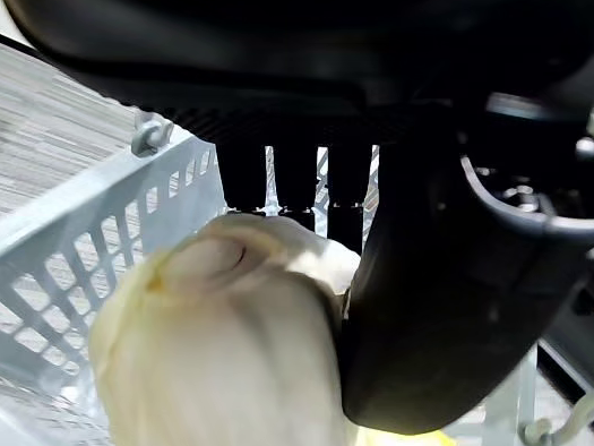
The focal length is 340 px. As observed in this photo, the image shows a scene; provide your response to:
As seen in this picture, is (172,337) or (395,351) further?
(172,337)

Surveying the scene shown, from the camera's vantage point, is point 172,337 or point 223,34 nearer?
point 223,34

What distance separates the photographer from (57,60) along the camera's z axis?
0.06 meters

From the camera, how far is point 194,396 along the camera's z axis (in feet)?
0.28

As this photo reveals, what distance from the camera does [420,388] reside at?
7.3 cm

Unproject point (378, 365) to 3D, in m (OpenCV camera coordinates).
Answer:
(0.018, 0.031, 0.072)

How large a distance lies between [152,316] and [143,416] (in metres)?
0.03

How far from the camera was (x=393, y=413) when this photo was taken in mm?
80

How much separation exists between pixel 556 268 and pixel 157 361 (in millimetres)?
92

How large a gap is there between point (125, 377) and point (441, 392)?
8.2 centimetres

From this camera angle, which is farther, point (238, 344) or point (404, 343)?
point (238, 344)

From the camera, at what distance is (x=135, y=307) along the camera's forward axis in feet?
0.34

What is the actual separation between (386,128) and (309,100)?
15 millimetres

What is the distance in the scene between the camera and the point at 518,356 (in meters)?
0.06

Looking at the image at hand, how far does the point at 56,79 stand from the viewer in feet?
6.18

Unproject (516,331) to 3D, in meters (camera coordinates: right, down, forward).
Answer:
(0.039, 0.019, 0.058)

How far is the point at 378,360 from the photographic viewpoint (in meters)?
0.07

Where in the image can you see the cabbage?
(226, 363)
